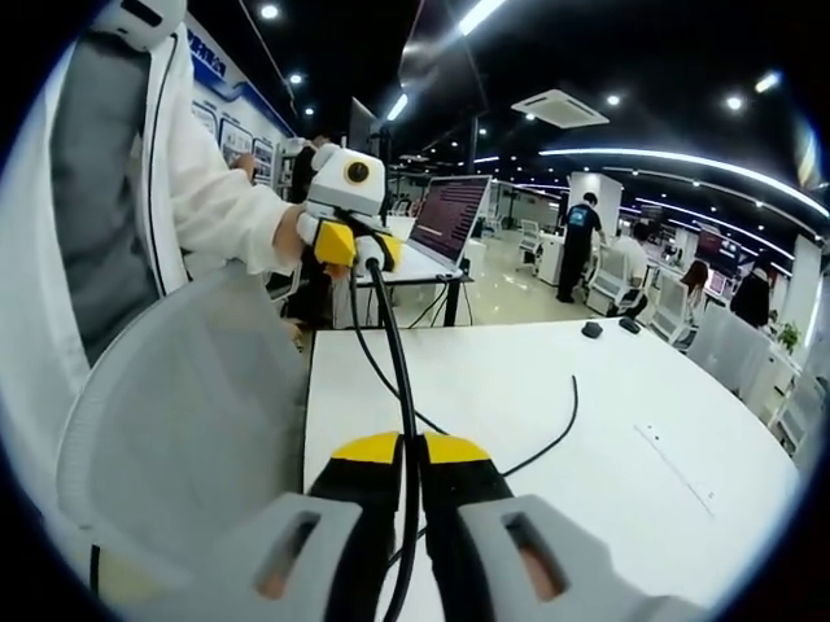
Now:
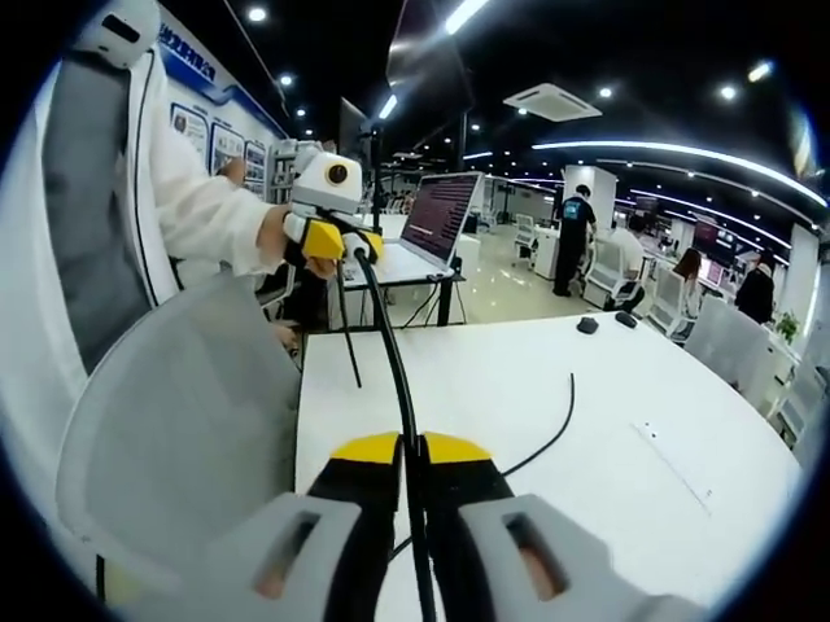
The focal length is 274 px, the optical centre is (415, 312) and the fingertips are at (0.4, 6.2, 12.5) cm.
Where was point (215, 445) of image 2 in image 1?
[222, 439]
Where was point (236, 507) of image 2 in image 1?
[242, 504]
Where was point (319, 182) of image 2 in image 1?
[338, 180]
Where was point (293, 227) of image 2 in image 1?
[306, 227]
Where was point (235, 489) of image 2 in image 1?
[241, 485]
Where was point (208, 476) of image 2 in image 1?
[214, 470]
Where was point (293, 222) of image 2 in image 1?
[306, 221]
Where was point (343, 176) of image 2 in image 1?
[363, 175]
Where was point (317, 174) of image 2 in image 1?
[335, 172]
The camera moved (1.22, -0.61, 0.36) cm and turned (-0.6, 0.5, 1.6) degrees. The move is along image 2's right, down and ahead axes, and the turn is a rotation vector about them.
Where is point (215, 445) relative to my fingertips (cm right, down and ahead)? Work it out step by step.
Same point in image 1: (222, 439)
Lens distortion: too large to triangulate
Depth ≈ 22.1 cm
Right of the camera ≈ -22.7 cm
Down from the camera ≈ 15.1 cm
From the fingertips = (right, down, depth) - fingertips = (-22.7, 15.1, 22.1) - (0.4, 6.2, 12.5) = (-23.1, 8.9, 9.6) cm
Between the fingers? no
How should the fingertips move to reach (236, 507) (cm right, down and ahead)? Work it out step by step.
Same point in image 1: (242, 504)
Lens distortion: too large to triangulate
Depth ≈ 19.6 cm
Right of the camera ≈ -20.0 cm
Down from the camera ≈ 21.8 cm
From the fingertips = (right, down, depth) - fingertips = (-20.0, 21.8, 19.6) - (0.4, 6.2, 12.5) = (-20.4, 15.6, 7.1) cm
Between the fingers? no
